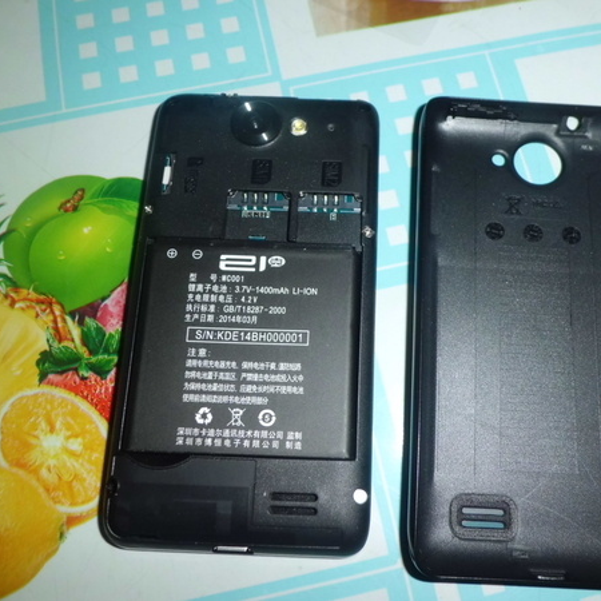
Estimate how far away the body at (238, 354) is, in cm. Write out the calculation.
Edge pixels: (253, 98), (232, 553)
Physical span ≈ 11.2 cm
Span in the image = √((253 - 232)² + (553 - 98)²) = 455 px
Focal length ≈ 600 px
Distance = focal length · physical span / span in the image = 600 · 11.2 / 455 = 14.8 cm
